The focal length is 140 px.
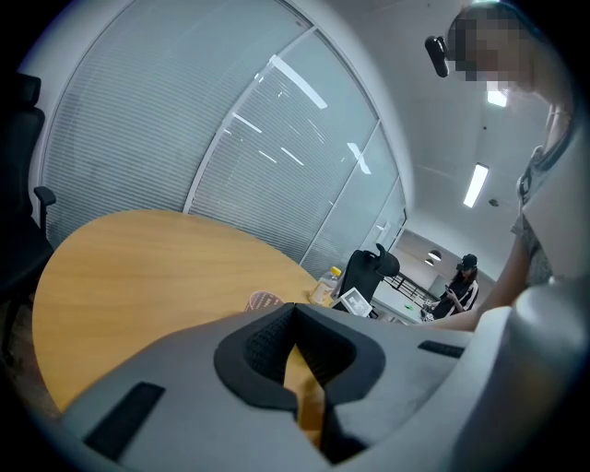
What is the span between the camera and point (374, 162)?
139.0cm

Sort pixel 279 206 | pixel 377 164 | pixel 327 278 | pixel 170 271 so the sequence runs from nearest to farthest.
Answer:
pixel 170 271
pixel 327 278
pixel 279 206
pixel 377 164

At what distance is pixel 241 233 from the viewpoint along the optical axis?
84.8cm

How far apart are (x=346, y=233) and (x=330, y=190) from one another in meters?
0.678

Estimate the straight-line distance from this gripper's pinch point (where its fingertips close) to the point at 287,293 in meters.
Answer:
0.432

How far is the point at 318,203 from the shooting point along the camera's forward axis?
1.221m

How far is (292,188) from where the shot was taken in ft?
3.335

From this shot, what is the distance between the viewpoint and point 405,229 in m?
3.215

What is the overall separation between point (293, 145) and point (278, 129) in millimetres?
148

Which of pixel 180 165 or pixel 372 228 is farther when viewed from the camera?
pixel 372 228

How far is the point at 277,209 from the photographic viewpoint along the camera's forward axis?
3.379 feet

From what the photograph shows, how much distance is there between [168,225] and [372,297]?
1372 mm

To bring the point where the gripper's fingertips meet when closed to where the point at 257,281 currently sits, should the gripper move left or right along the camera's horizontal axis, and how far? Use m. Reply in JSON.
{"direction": "left", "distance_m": 0.140}

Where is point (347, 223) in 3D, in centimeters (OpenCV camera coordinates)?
(63.1, -15.8, 159.5)

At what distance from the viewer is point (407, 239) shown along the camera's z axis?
149.77 inches

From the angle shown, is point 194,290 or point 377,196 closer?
point 194,290

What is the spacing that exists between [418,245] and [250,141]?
205.60 inches

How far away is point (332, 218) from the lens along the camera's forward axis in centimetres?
140.7

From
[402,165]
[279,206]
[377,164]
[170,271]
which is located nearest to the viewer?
[170,271]

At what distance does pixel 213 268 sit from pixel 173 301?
0.186 meters

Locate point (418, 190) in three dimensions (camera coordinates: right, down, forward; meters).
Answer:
(3.053, -1.147, 2.671)

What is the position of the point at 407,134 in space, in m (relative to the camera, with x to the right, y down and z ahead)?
(1.724, -1.573, 1.486)

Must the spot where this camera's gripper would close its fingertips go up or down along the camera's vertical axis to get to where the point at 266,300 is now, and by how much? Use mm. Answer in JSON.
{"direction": "down", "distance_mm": 93}

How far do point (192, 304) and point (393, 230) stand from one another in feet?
11.705

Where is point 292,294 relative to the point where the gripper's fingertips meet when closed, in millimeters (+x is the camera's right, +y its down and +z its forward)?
(-14, 173, 411)

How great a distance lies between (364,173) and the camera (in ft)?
4.521

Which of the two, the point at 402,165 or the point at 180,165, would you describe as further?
the point at 402,165
